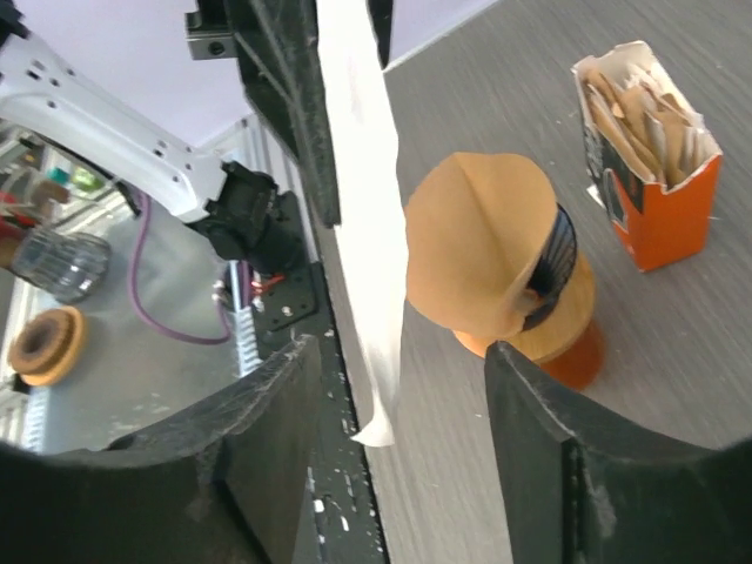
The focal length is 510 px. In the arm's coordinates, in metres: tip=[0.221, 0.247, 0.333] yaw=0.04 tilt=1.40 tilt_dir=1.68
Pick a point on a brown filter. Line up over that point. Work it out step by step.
Brown filter: pixel (482, 205)
Going straight down, the gripper lands at: (552, 492)
Gap right in the picture ≈ 0.003 m
Gap up in the picture ≈ 0.145 m
Picture right, in the arm's axes = (cos(yaw), sin(yaw)) = (cos(0.04), sin(0.04)) = (0.999, 0.040)
Picture up, in the arm's axes = (-sin(yaw), cos(yaw)) = (-0.040, 0.999)
Move = gap right × picture right + gap up × picture up = 0.003 × (0.999, 0.040) + 0.145 × (-0.040, 0.999) = (-0.003, 0.145) m
Target = tip + move = (0.221, 0.247) + (-0.003, 0.145) = (0.218, 0.392) m
Length of the move = √((-0.003)² + 0.145²) = 0.145 m
Lined up to begin with (within 0.02 m)? 0.145 ≥ 0.02, so no
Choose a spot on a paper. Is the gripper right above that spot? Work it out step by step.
Paper: pixel (357, 105)
Going straight down, the gripper lands at: (552, 492)
Gap right in the picture ≈ 0.000 m
Gap up in the picture ≈ 0.065 m
Picture right, in the arm's axes = (cos(yaw), sin(yaw)) = (cos(0.04), sin(0.04)) = (0.999, 0.040)
Picture up, in the arm's axes = (-sin(yaw), cos(yaw)) = (-0.040, 0.999)
Move = gap right × picture right + gap up × picture up = 0.000 × (0.999, 0.040) + 0.065 × (-0.040, 0.999) = (-0.003, 0.065) m
Target = tip + move = (0.221, 0.247) + (-0.003, 0.065) = (0.218, 0.312) m
Length of the move = √((-0.003)² + 0.065²) = 0.065 m
Lined up (within 0.02 m)? 0.065 ≥ 0.02, so no
